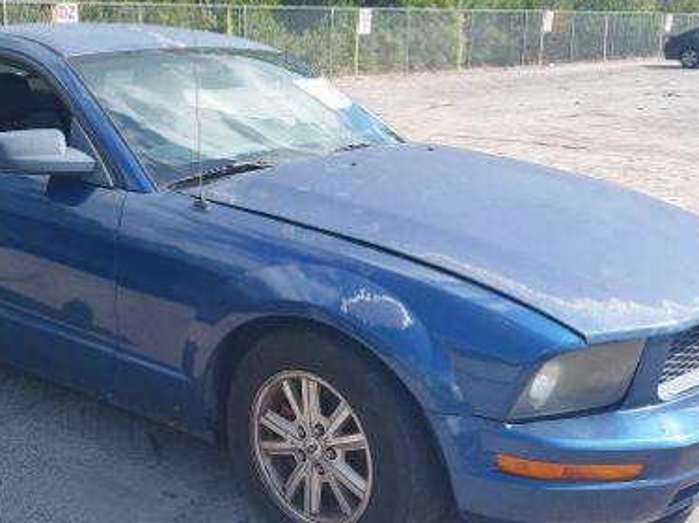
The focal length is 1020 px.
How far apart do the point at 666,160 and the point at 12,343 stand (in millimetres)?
10141

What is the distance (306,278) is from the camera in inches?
119

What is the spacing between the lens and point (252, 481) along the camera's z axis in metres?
3.30

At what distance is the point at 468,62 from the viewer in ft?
107

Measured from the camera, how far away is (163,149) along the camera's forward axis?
12.0 ft

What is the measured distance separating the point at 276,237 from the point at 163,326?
53cm

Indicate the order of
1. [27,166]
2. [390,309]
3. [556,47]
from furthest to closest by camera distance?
[556,47] → [27,166] → [390,309]

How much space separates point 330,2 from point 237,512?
113 ft

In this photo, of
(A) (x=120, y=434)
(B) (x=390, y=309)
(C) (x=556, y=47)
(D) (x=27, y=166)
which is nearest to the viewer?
(B) (x=390, y=309)

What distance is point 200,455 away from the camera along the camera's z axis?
3.90m

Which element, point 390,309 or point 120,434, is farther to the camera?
point 120,434

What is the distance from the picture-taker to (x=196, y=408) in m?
3.37

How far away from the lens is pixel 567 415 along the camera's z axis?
282 cm

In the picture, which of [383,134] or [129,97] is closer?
[129,97]

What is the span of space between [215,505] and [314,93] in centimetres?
190

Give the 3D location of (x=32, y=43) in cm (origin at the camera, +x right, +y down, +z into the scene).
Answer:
(-126, -87, 401)

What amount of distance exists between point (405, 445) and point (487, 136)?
1224 cm

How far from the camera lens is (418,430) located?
9.48 ft

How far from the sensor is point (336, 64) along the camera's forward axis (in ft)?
87.5

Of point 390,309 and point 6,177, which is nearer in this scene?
point 390,309

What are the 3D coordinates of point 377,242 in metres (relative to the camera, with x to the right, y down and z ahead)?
(0.08, -0.06, 3.09)

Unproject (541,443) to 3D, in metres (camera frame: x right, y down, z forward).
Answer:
(0.51, 0.49, 2.75)

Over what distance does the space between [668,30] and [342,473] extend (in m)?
44.2
